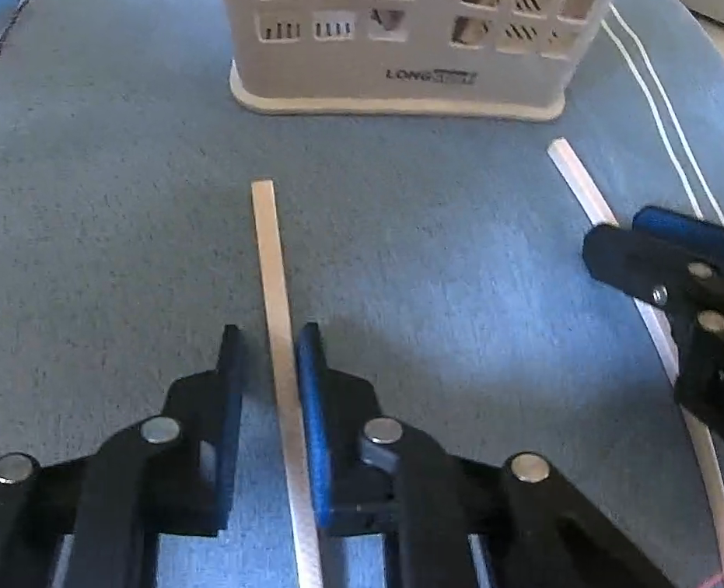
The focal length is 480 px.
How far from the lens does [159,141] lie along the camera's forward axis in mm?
140

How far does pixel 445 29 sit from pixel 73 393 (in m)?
0.152

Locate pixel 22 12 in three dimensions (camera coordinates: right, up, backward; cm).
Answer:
(-15.0, 12.5, -14.7)

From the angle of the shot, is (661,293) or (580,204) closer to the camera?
(661,293)

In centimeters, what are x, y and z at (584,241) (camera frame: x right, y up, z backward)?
(7.0, 1.4, -13.8)

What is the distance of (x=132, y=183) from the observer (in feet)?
0.435

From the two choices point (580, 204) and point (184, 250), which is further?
point (580, 204)

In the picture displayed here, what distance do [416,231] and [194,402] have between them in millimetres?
84

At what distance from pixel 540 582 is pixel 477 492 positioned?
23 millimetres

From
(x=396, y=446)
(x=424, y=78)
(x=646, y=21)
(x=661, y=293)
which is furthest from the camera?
(x=646, y=21)

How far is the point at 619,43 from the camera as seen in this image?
0.192 meters

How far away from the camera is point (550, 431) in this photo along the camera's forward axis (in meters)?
0.123

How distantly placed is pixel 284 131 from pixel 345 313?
0.215ft

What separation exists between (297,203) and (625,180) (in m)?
0.124

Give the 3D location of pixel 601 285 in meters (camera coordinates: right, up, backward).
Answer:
(0.079, 0.000, -0.142)

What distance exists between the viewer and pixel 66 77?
14.1 centimetres

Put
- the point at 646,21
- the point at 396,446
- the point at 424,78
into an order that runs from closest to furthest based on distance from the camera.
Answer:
the point at 396,446
the point at 424,78
the point at 646,21

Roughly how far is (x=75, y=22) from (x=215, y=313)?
0.477ft

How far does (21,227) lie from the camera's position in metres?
0.119

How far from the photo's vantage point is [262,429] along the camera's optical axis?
0.378 ft

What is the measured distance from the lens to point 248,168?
5.58 inches

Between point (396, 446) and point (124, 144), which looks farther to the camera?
point (124, 144)

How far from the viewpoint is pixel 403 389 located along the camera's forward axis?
0.124 m
